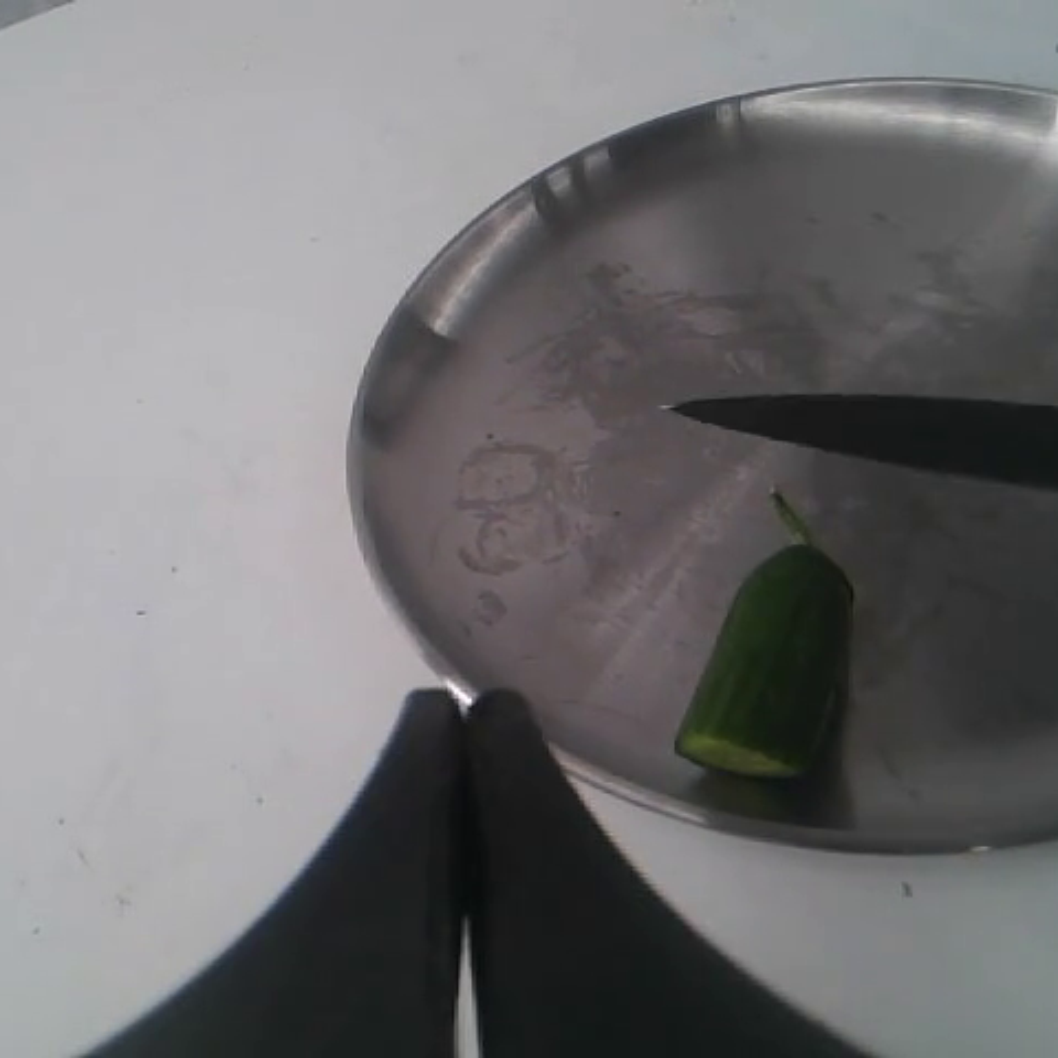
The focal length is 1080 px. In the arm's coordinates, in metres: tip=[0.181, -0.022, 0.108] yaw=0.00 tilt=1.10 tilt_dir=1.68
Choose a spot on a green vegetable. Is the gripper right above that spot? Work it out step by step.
Green vegetable: pixel (770, 693)
Where the gripper would land: (580, 1037)
Offset right in the image ≈ 0.043 m
Offset up in the image ≈ 0.055 m
Image right, in the arm's axes = (cos(yaw), sin(yaw)) = (cos(0.00), sin(0.00)) = (1.000, 0.000)
Image up, in the arm's axes = (-sin(yaw), cos(yaw)) = (0.000, 1.000)
Move = offset right · image right + offset up · image up = 0.043 · (1.000, 0.000) + 0.055 · (0.000, 1.000) = (0.043, 0.055) m
Target = tip + move = (0.181, -0.022) + (0.043, 0.055) = (0.224, 0.033) m
Distance to move = √(0.043² + 0.055²) = 0.070 m
Lined up (within 0.02 m)? 0.070 ≥ 0.02, so no
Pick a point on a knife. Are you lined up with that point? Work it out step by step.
Knife: pixel (1039, 446)
Where the gripper would land: (580, 1037)
Offset right in the image ≈ 0.117 m
Offset up in the image ≈ 0.120 m
Image right, in the arm's axes = (cos(yaw), sin(yaw)) = (cos(0.00), sin(0.00)) = (1.000, 0.000)
Image up, in the arm's axes = (-sin(yaw), cos(yaw)) = (0.000, 1.000)
Move = offset right · image right + offset up · image up = 0.117 · (1.000, 0.000) + 0.120 · (0.000, 1.000) = (0.117, 0.120) m
Target = tip + move = (0.181, -0.022) + (0.117, 0.120) = (0.298, 0.098) m
Distance to move = √(0.117² + 0.120²) = 0.168 m
Lined up (within 0.02 m)? 0.168 ≥ 0.02, so no
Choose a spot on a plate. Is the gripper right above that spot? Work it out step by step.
Plate: pixel (862, 236)
Where the gripper would land: (580, 1037)
Offset right in the image ≈ 0.099 m
Offset up in the image ≈ 0.207 m
Image right, in the arm's axes = (cos(yaw), sin(yaw)) = (cos(0.00), sin(0.00)) = (1.000, 0.000)
Image up, in the arm's axes = (-sin(yaw), cos(yaw)) = (0.000, 1.000)
Move = offset right · image right + offset up · image up = 0.099 · (1.000, 0.000) + 0.207 · (0.000, 1.000) = (0.099, 0.207) m
Target = tip + move = (0.181, -0.022) + (0.099, 0.207) = (0.280, 0.185) m
Distance to move = √(0.099² + 0.207²) = 0.229 m
Lined up (within 0.02 m)? 0.229 ≥ 0.02, so no
